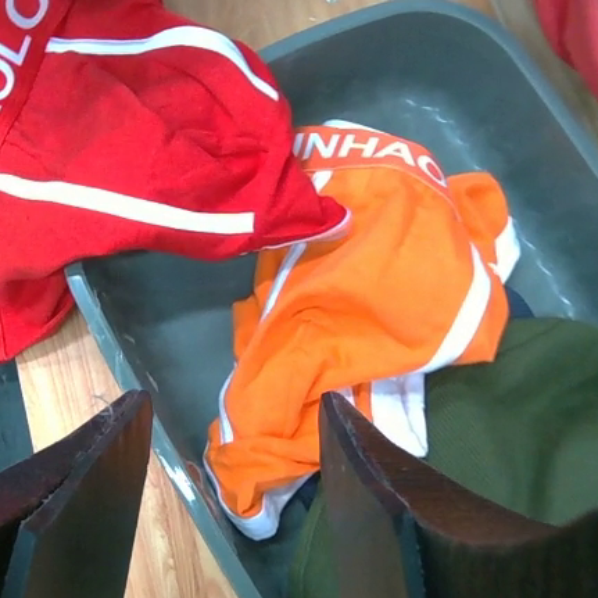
Vertical direction only, in the image: which way is the olive-green cloth at (555,437) from the grey plastic tub at (408,68), up or down? Answer: down
Along the horizontal axis, is the grey plastic tub at (408,68) to the left of the gripper? Answer yes or no. Answer: no
is the claw on the left of the olive-green cloth at (555,437)? Answer yes or no. Answer: yes
Along the gripper's pointing axis, does a displacement of 3 cm leave the fingertips short of the plane level with the olive-green cloth at (555,437)? Answer yes or no. Answer: yes
